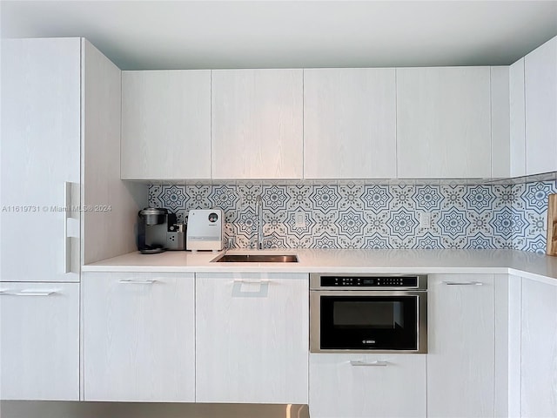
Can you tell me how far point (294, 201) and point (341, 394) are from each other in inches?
52.0

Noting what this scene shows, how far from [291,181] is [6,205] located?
159 centimetres

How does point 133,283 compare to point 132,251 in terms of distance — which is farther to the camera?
point 132,251

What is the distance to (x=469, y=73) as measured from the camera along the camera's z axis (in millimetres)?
2387

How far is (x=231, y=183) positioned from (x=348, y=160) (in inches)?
33.3

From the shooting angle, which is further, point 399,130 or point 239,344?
point 399,130

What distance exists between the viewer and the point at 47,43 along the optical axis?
2.03 metres

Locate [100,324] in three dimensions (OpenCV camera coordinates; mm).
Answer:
(-916, 594, 2023)

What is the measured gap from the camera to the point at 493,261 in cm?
217

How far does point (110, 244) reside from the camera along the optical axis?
7.63 feet

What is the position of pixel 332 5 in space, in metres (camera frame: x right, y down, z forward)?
(0.26, -0.99, 1.91)

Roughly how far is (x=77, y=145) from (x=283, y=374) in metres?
1.57

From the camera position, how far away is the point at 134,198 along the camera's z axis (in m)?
2.67

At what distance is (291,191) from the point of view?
2.84 meters

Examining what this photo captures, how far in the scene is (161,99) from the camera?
245 centimetres

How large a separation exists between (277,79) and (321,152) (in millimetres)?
527

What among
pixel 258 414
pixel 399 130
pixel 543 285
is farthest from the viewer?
pixel 399 130

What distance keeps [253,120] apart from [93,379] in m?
1.68

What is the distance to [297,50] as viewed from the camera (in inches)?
94.7

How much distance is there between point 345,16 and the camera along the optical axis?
200 cm

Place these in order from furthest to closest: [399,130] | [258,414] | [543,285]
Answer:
1. [399,130]
2. [543,285]
3. [258,414]

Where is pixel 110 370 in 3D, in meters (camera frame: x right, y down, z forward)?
(-0.87, 0.83, 2.02)

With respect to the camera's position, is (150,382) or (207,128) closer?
(150,382)
